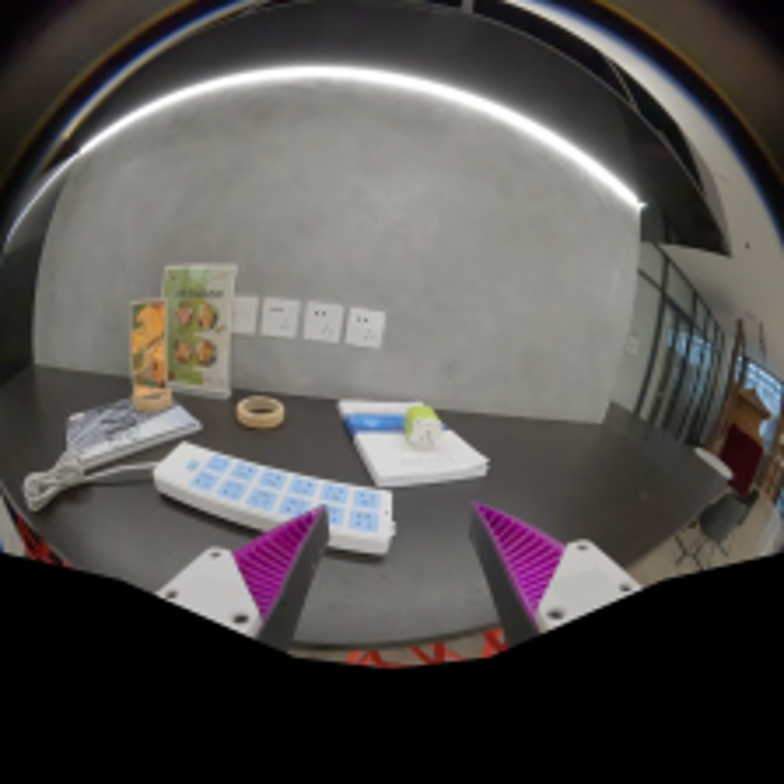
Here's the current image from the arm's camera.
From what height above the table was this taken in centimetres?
29.2
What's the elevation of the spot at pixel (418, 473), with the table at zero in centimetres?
2.0
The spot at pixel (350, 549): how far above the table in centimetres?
0.0
